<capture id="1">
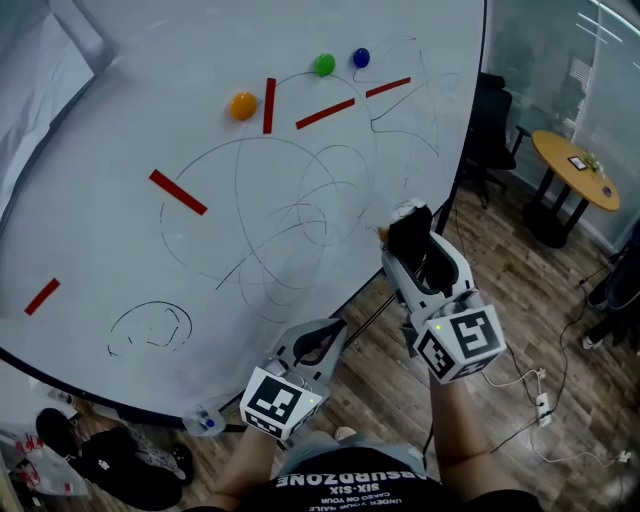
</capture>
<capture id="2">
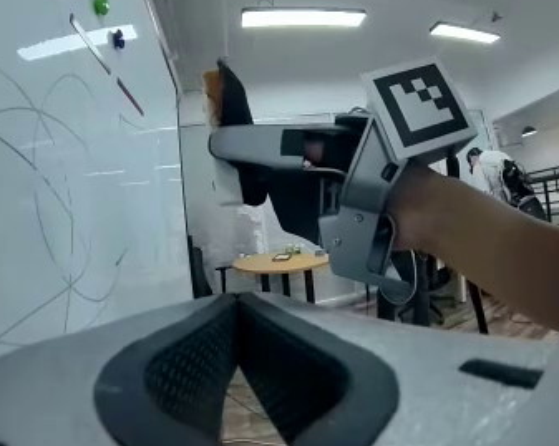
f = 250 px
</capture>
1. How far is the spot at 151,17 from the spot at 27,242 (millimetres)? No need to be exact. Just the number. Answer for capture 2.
633
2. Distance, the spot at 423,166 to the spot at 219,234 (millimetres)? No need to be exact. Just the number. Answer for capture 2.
2893
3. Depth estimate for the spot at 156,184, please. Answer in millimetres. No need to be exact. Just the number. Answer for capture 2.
475
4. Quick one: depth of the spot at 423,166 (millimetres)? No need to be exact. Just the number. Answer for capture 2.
170
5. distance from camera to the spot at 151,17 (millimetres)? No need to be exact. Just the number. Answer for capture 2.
436
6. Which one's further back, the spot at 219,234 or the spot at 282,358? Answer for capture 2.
spot at 219,234
